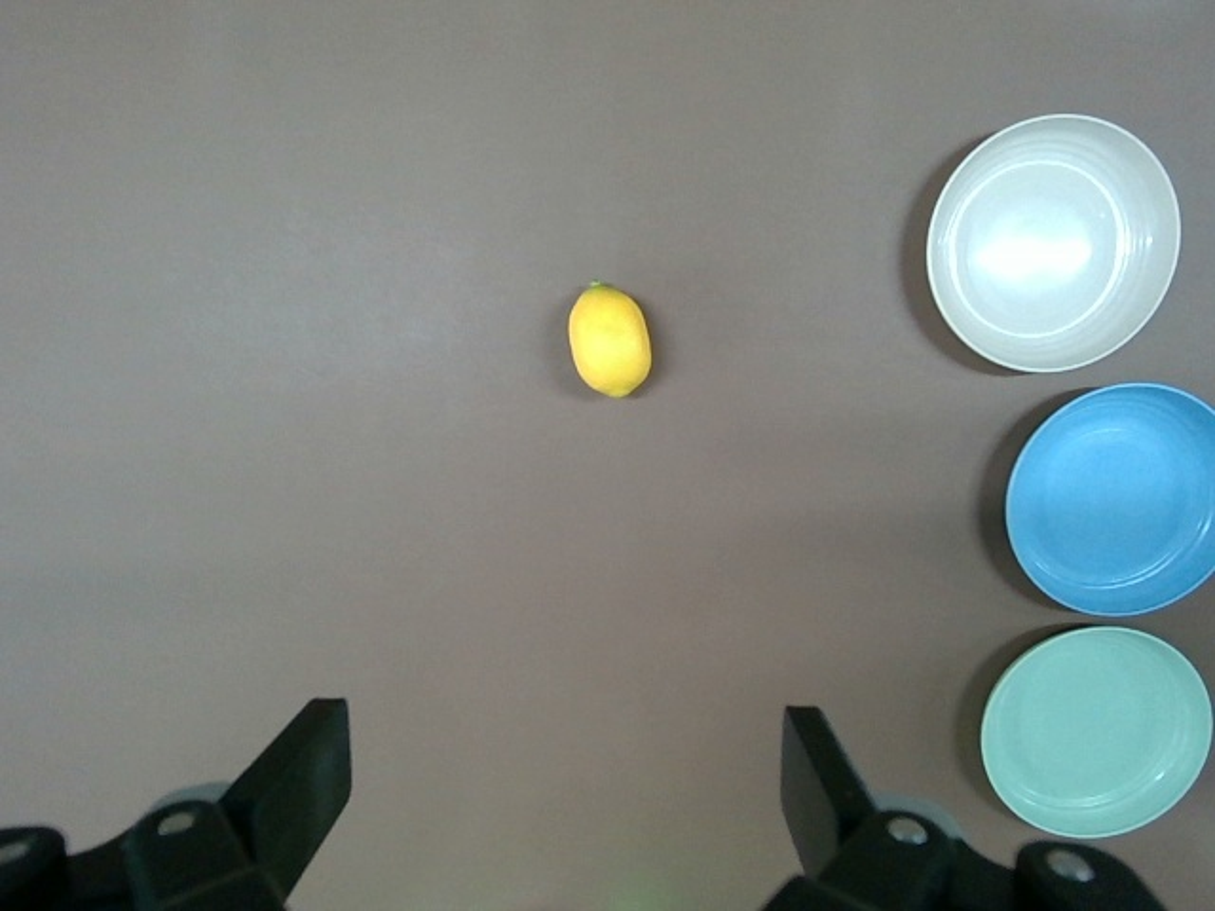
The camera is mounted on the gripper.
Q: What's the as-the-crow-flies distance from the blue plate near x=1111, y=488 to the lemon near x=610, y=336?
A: Approx. 446 mm.
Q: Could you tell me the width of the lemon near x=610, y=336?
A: Approx. 58 mm.
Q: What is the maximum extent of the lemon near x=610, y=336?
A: Approx. 90 mm.
